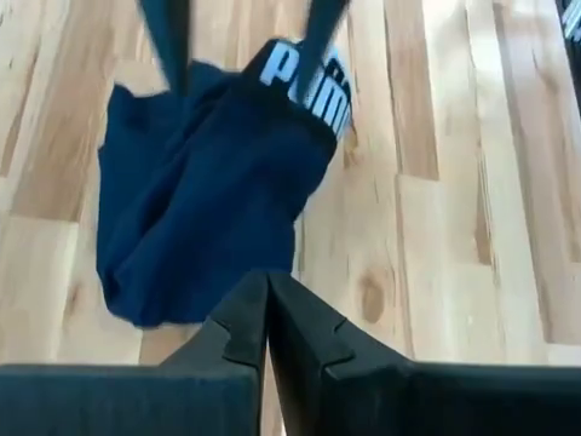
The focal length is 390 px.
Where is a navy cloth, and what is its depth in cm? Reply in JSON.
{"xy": [216, 155], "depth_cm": 20.6}
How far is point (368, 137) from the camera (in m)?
0.309
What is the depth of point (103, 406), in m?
0.035
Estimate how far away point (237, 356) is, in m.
0.061
